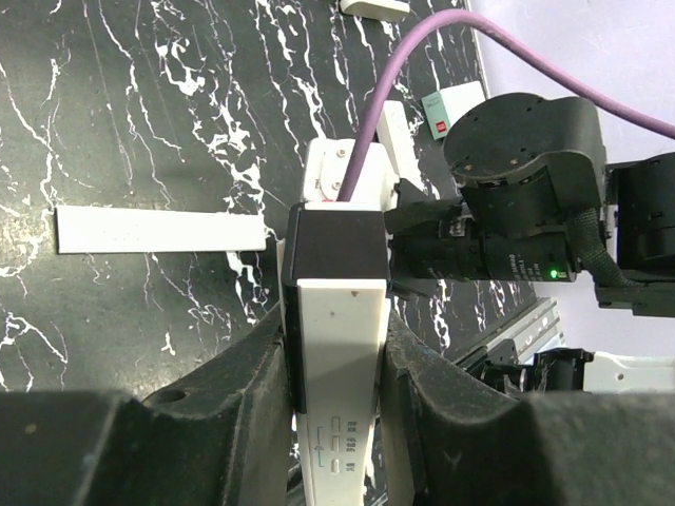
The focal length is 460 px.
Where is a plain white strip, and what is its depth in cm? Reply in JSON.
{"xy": [95, 229], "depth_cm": 28.5}
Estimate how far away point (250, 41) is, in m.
0.397
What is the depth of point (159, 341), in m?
0.308
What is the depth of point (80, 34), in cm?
29.6
